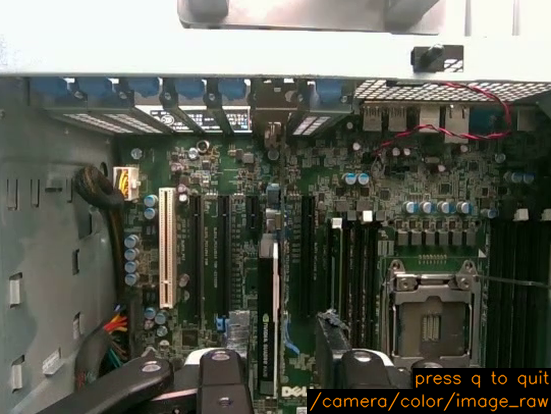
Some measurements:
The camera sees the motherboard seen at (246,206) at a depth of 29cm.
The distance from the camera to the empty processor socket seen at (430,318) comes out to 31cm.
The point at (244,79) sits 18cm from the camera.
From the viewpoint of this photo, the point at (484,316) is 31cm away.
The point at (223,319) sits 29cm from the camera.
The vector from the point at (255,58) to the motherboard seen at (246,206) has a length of 16cm.
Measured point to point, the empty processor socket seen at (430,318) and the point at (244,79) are 23cm apart.
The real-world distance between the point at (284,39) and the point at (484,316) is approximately 27cm.
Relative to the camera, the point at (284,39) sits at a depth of 14cm.
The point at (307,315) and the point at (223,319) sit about 6cm from each other.
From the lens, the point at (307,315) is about 30cm away.
